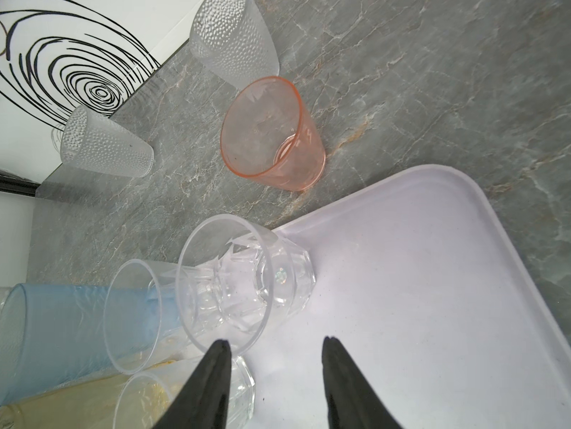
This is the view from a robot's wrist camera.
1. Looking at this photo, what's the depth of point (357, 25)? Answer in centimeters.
23.9
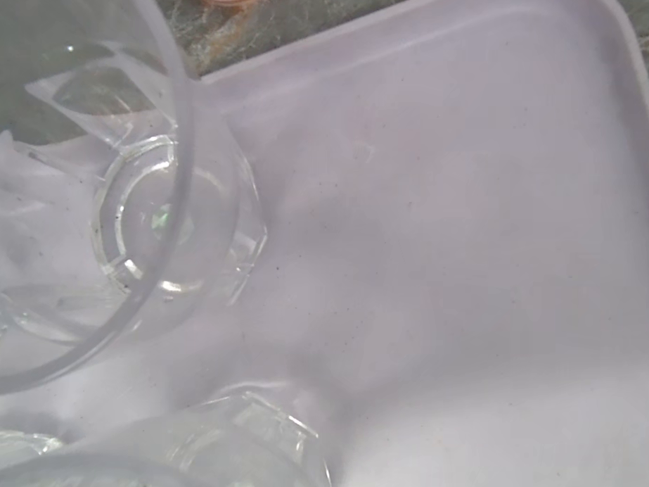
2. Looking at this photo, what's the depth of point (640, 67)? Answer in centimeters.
15.1
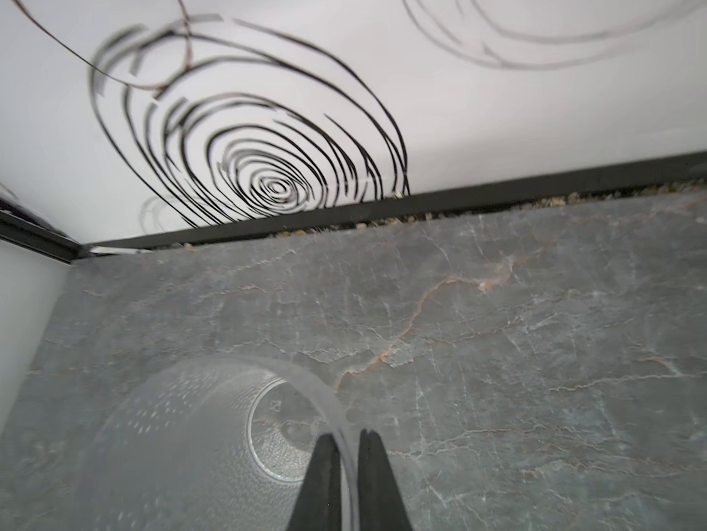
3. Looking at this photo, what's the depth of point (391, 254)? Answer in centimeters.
29.9
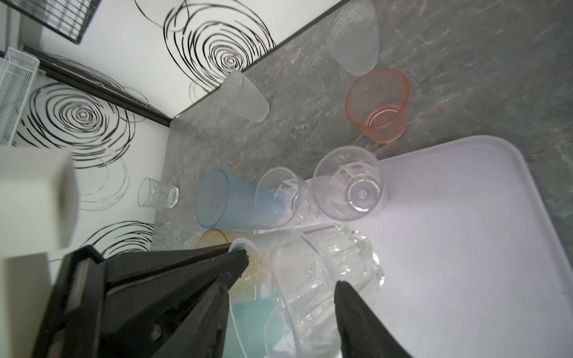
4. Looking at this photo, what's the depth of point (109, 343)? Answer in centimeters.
9.0
